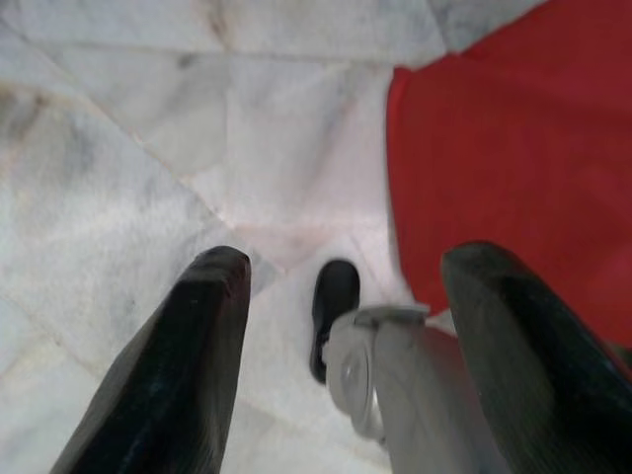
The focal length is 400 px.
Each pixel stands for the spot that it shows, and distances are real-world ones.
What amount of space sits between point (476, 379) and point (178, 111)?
62.2cm

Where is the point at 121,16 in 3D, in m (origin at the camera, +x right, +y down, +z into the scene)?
(-0.299, -0.342, 0.605)

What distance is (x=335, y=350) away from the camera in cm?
35.4

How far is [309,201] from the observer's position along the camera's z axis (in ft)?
2.033

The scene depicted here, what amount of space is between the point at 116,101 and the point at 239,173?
21.6cm

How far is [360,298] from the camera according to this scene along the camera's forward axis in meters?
0.624

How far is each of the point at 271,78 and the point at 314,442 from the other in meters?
0.568

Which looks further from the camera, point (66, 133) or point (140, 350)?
point (66, 133)

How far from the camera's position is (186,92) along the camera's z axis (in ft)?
2.002

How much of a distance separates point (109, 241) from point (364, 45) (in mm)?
498

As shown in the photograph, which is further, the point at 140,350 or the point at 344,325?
the point at 344,325

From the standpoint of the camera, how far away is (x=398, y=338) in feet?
0.860

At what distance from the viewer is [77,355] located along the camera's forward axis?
0.596 m

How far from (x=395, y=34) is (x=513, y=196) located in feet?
1.192

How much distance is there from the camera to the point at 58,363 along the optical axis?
595 millimetres

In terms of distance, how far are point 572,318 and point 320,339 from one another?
1.763ft

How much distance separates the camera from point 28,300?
594mm

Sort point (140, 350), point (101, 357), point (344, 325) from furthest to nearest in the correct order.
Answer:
point (101, 357) → point (344, 325) → point (140, 350)

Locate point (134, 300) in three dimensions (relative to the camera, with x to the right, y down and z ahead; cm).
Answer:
(-27.6, 9.2, 60.1)

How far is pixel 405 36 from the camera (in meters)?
0.632

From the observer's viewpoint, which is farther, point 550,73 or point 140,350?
point 550,73

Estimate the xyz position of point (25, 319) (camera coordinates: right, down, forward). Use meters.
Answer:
(-0.436, 0.119, 0.594)

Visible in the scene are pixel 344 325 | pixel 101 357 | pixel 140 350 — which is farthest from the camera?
pixel 101 357
